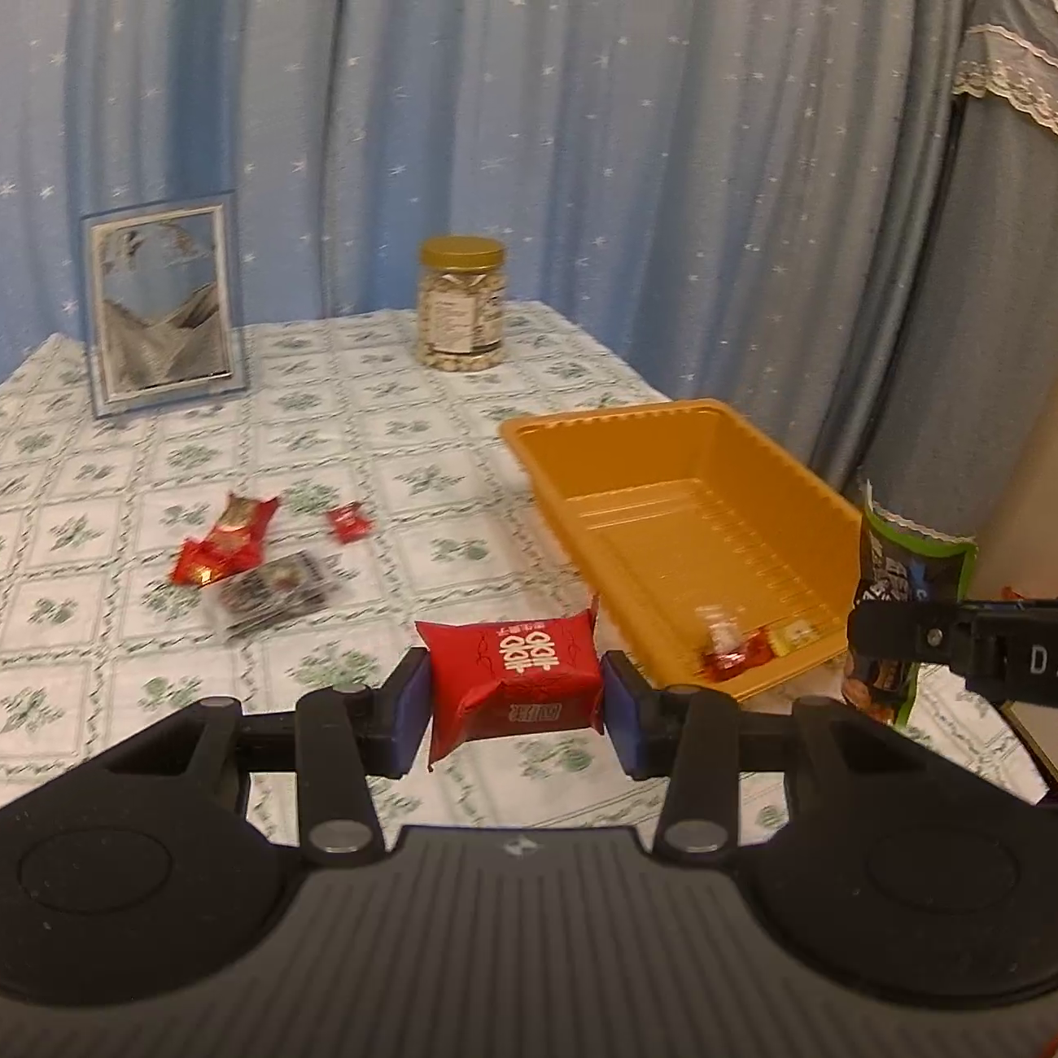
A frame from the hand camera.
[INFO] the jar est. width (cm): 9
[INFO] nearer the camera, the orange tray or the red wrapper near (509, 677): red wrapper
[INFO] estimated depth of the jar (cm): 61
